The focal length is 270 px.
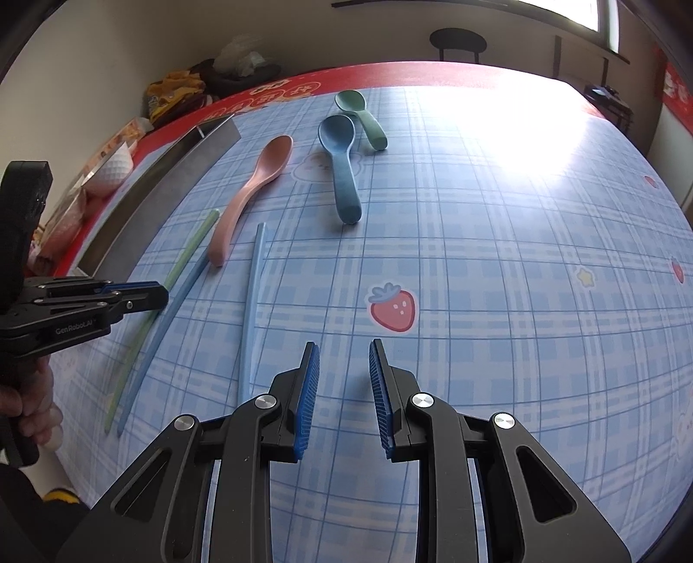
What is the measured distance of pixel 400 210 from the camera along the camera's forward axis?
7.05 inches

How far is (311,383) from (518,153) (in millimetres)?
262

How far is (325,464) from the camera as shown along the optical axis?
10.9cm

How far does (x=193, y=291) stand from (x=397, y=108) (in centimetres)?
30.0

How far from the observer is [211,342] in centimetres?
15.7

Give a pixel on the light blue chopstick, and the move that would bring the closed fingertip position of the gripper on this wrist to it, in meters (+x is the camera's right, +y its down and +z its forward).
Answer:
[254, 303], offset (-0.056, -0.027, 0.033)

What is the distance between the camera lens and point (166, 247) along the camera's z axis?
0.22m

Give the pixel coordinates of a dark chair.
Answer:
(458,41)

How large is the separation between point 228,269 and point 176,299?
49 mm

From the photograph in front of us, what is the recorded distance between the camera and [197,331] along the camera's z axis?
0.540ft

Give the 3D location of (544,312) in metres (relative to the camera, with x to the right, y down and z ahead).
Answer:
(0.116, 0.014, 0.120)

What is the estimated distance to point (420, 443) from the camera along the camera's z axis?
6.3cm

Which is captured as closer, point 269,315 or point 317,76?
point 269,315

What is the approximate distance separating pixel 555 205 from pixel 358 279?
171mm

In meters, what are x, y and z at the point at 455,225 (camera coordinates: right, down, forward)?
(0.076, -0.042, 0.163)

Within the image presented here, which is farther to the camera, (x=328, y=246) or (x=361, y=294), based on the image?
(x=328, y=246)

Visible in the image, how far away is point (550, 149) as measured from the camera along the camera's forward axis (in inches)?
7.42

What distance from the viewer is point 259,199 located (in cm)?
22.2

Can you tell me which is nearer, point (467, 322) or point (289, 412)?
point (289, 412)
